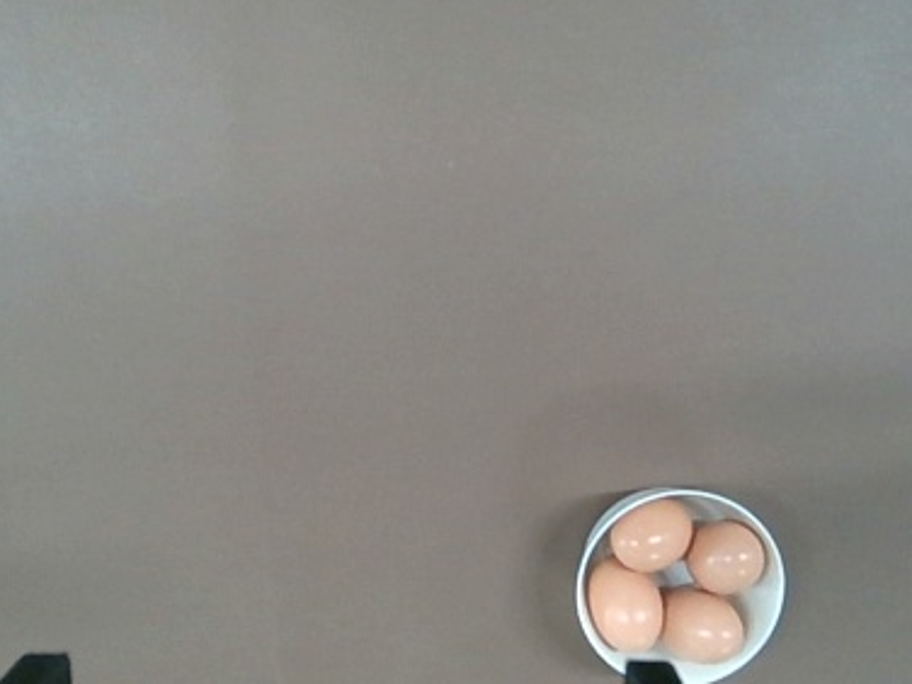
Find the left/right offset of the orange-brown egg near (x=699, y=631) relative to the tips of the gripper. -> 16.8 centimeters to the right
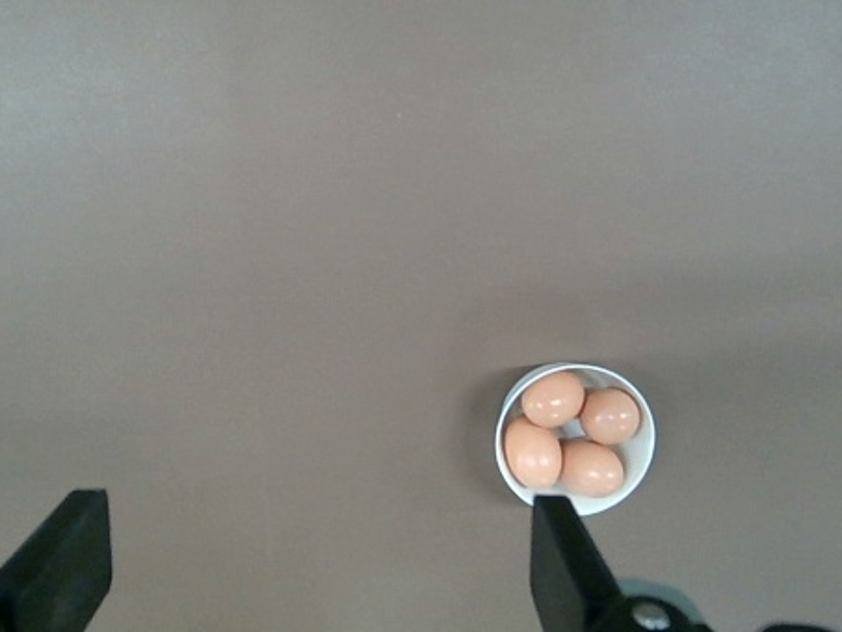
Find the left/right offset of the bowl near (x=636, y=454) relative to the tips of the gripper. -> 20.8 centimeters to the right
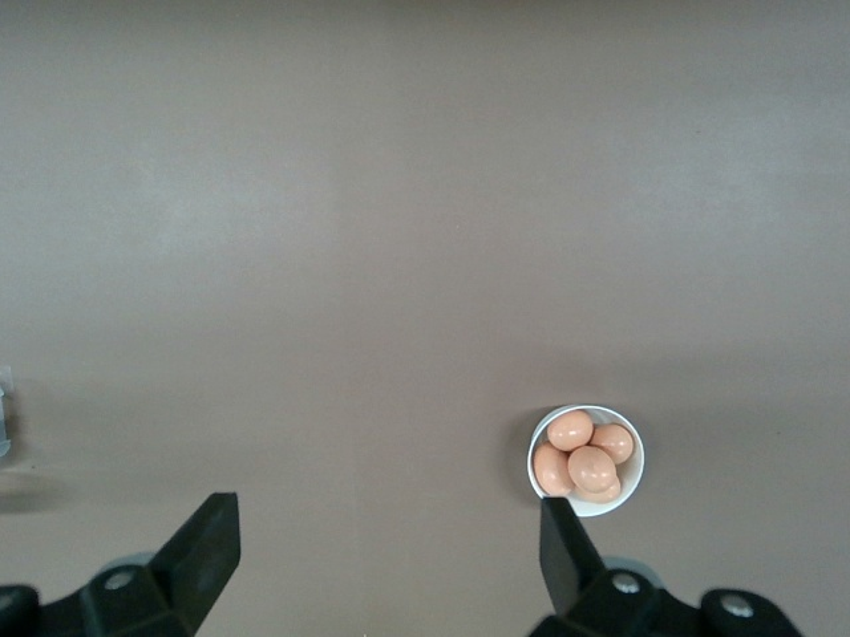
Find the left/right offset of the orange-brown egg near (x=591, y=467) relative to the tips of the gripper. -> 17.3 centimeters to the right
